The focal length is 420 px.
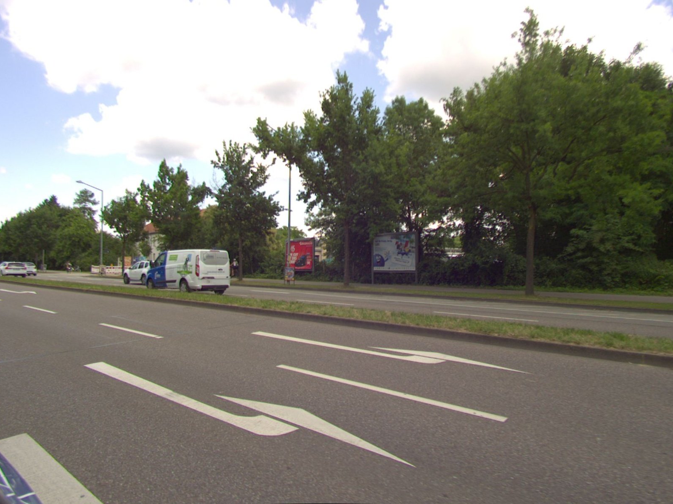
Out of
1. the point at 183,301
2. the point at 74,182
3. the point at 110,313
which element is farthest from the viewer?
the point at 74,182

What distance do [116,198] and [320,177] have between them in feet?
103

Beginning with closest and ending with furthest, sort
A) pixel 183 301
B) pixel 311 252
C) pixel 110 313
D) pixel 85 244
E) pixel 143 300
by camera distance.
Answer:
pixel 110 313, pixel 183 301, pixel 143 300, pixel 311 252, pixel 85 244

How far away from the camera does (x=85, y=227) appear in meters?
76.9

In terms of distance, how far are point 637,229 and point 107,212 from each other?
1722 inches

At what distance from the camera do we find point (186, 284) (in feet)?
57.6

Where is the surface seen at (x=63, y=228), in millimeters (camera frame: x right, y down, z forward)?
(-51890, -4364, 78244)

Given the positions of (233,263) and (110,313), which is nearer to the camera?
(110,313)

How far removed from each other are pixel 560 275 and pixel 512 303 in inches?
356

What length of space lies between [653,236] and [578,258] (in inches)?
207

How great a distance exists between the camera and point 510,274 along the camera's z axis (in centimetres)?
2436

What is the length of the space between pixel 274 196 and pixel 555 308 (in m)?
20.6

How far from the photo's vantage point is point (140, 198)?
1479 inches

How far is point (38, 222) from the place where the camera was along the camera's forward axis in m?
62.9

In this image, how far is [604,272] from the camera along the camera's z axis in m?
21.5

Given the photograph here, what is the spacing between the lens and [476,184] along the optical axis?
2068cm

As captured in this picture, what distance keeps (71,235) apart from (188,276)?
7072cm

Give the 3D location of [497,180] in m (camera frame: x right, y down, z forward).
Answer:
(8.55, -3.71, 22.53)

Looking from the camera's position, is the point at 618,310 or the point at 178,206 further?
the point at 178,206

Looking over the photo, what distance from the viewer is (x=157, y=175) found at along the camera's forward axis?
1468 inches

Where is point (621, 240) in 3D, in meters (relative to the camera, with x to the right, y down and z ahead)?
(14.51, -0.57, 21.85)

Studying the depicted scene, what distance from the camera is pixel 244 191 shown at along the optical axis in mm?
31016

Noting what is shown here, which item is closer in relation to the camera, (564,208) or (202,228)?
(564,208)
